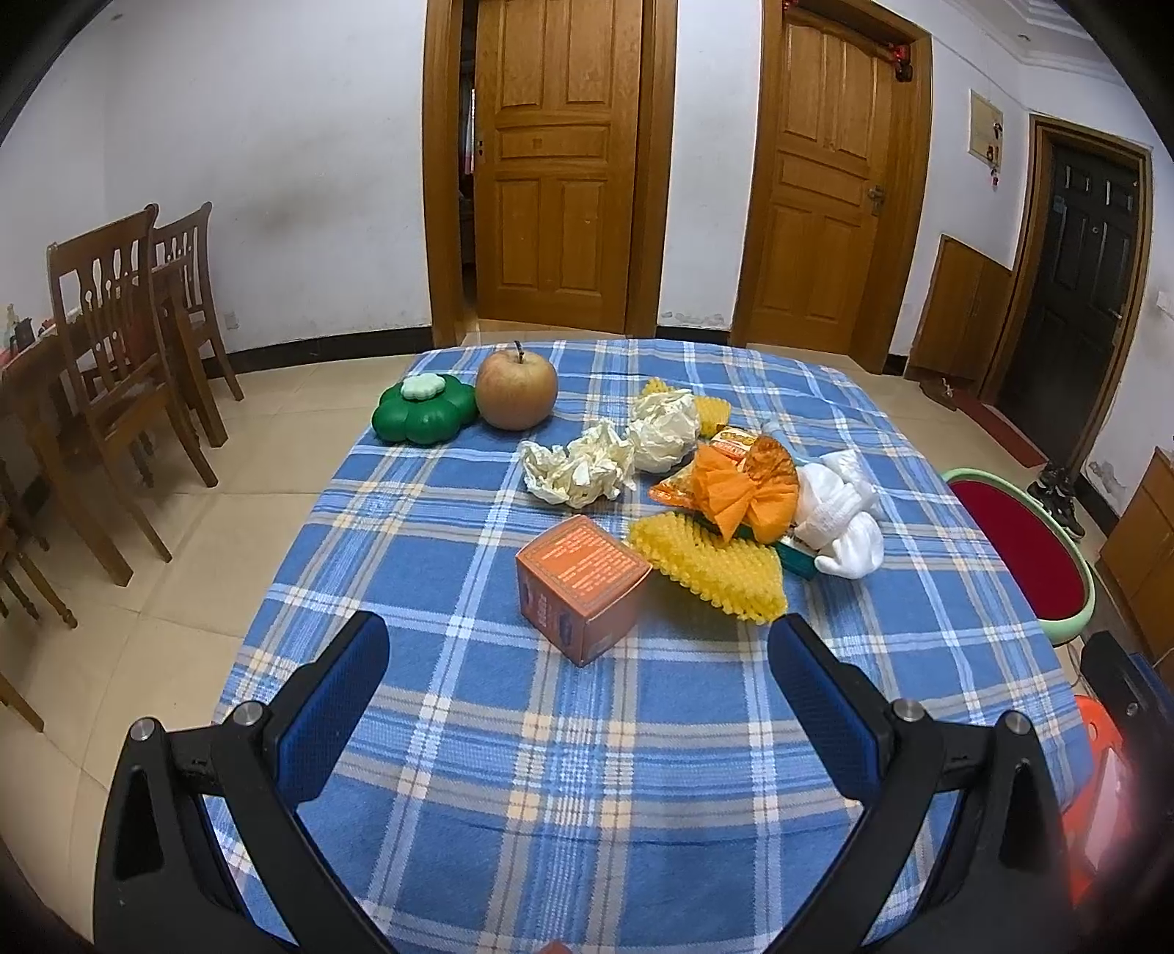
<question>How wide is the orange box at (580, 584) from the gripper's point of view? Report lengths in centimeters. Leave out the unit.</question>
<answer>6.3</answer>
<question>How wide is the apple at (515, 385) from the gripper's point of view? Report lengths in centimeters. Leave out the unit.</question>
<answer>6.6</answer>
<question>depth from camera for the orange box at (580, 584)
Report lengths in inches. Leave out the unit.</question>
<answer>7.5</answer>
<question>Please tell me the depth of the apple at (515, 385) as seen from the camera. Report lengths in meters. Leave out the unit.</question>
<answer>0.334</answer>
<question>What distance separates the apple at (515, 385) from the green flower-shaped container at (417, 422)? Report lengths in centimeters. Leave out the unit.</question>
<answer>8.4</answer>
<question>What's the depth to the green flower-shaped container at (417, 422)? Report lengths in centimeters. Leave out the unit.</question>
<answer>34.0</answer>
